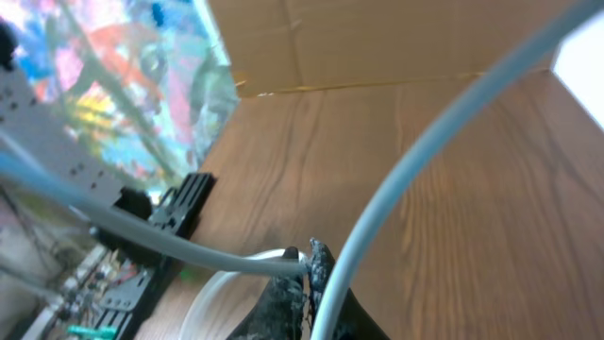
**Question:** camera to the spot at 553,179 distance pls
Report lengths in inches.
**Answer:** 19.3in

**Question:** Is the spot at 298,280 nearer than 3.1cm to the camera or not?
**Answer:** No

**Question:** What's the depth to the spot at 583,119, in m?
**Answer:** 0.571m

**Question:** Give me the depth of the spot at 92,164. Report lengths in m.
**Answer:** 0.405m

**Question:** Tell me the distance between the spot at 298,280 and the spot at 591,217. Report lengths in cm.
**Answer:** 54.9cm

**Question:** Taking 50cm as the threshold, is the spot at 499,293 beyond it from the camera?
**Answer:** No

